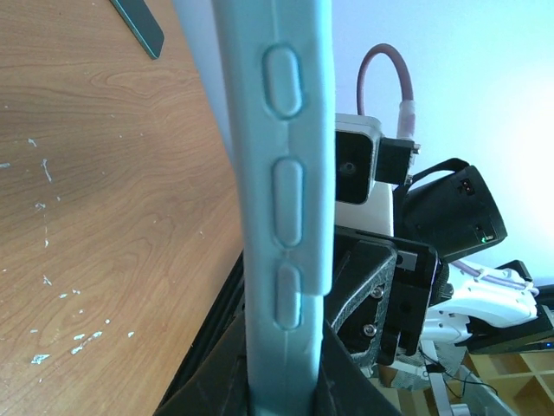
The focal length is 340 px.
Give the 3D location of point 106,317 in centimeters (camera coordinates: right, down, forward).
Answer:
(-14.9, 9.6, 29.8)

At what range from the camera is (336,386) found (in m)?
0.06

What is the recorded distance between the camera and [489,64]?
600mm

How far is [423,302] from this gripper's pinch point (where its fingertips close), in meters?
0.12

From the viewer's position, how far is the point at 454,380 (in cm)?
80.1

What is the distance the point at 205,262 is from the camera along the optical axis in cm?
49.7

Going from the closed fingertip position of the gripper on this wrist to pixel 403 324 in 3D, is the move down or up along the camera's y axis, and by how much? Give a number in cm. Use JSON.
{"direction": "down", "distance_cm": 3.1}

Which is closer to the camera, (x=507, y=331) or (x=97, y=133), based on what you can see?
(x=97, y=133)

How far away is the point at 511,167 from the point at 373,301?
64.7 centimetres

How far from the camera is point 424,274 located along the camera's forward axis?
18.4 centimetres

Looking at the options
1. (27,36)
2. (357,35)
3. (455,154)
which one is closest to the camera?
(27,36)

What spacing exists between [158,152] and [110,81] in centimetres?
10.0

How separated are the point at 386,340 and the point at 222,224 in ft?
1.41

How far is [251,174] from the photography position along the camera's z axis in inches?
1.72

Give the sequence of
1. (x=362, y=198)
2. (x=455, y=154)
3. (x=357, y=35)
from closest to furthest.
(x=362, y=198) → (x=357, y=35) → (x=455, y=154)

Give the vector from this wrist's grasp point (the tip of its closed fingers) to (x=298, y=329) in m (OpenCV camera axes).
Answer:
(0.002, -0.016, -0.043)

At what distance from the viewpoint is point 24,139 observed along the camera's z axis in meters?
0.26

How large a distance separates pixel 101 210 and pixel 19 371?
5.83 inches

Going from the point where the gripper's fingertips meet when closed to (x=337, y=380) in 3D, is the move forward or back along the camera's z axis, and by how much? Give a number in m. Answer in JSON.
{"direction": "back", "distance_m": 0.038}

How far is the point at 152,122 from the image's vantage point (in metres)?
0.45

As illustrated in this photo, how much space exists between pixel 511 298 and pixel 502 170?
37.8 cm

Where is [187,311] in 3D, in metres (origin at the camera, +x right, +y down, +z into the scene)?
(-0.108, 0.127, 0.420)

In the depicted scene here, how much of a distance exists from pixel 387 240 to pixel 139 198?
11.53 inches

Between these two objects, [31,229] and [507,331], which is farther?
[507,331]

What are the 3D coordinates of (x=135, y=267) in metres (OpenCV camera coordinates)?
(-0.144, 0.061, 0.351)

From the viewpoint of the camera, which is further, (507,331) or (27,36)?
(507,331)

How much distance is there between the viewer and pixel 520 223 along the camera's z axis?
69.0 centimetres
